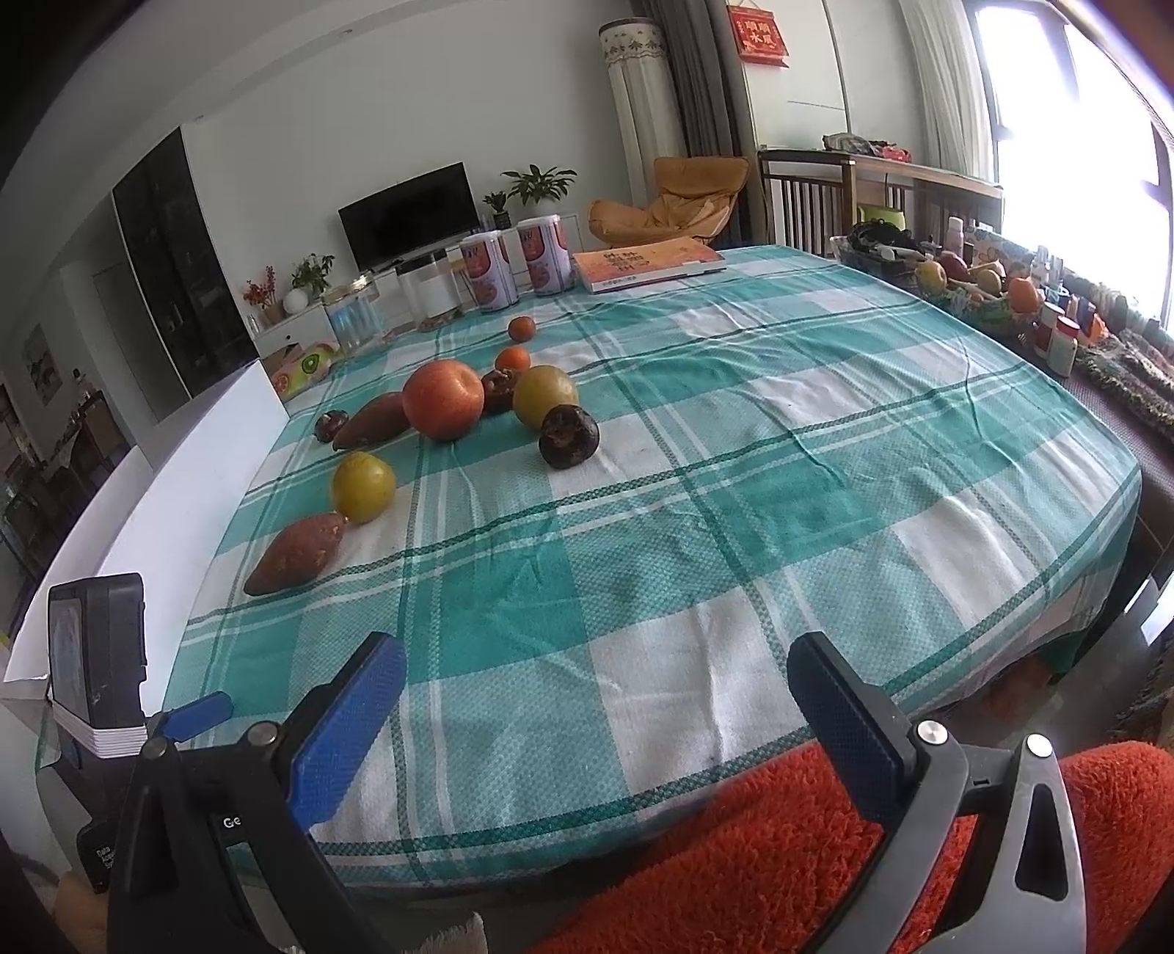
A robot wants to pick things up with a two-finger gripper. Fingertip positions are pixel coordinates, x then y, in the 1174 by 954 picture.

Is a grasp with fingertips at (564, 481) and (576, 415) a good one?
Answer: No

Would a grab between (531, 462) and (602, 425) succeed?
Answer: Yes

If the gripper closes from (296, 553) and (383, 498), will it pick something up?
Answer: No

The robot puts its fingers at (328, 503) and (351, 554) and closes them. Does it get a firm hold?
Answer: Yes

